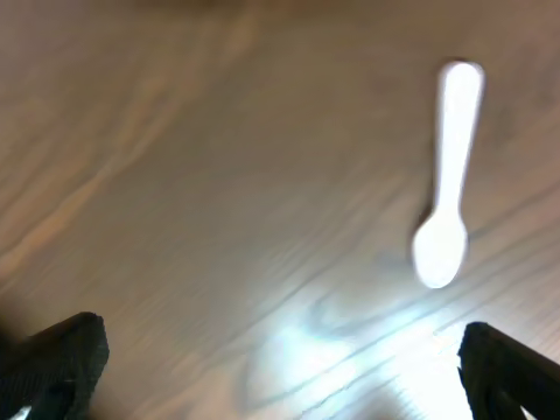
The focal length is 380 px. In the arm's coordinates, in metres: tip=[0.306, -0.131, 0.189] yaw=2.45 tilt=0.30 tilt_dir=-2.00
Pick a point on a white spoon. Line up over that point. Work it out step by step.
White spoon: at (440, 239)
Where the gripper would land: (302, 218)
Offset right in the picture ~ 0.103 m
Offset up in the picture ~ -0.013 m
Picture right, in the arm's axes = (cos(yaw), sin(yaw)) = (cos(2.45), sin(2.45)) = (-0.770, 0.638)
Picture up, in the arm's axes = (-sin(yaw), cos(yaw)) = (-0.638, -0.770)
Move = offset right * picture right + offset up * picture up = 0.103 * (-0.770, 0.638) + (-0.013) * (-0.638, -0.770) = (-0.071, 0.076) m
Goal = tip + move = (0.306, -0.131) + (-0.071, 0.076) = (0.235, -0.055) m
Distance to move = sqrt((-0.071)**2 + 0.076**2) = 0.104 m
Lined up already (within 0.02 m)? 0.104 >= 0.02, so no
